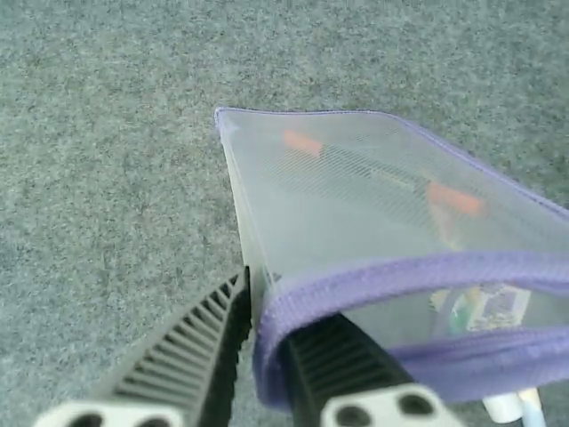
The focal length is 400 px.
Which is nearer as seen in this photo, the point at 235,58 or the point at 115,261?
the point at 115,261

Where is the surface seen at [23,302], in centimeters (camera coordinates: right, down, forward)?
(-16.4, 5.6, 25.5)

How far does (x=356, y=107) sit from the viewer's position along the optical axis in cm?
29.7

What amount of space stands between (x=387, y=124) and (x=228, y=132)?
0.371 feet

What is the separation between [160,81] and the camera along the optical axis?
29.5 centimetres

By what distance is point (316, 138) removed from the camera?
0.851 ft

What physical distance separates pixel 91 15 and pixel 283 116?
16.7 cm

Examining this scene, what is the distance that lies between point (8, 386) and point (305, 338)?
0.776ft

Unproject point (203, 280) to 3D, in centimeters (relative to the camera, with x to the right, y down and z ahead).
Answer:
(-5.2, 4.3, 26.2)

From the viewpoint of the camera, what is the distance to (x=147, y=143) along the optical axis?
0.928 feet

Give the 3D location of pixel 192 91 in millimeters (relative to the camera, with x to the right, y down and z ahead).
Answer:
(-66, -90, 294)

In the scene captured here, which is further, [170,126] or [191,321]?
[170,126]

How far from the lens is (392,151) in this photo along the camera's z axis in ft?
0.855

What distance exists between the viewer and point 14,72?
11.50 inches

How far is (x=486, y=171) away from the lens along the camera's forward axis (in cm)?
28.0

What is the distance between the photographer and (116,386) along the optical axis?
0.269ft

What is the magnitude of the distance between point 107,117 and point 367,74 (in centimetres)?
19.3

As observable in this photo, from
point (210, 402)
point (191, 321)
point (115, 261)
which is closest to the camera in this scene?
point (210, 402)

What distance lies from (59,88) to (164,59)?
0.078 m

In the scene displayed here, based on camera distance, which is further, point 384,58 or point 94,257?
point 384,58

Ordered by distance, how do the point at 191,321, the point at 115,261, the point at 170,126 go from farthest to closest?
1. the point at 170,126
2. the point at 115,261
3. the point at 191,321

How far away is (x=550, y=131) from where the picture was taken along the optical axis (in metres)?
0.298
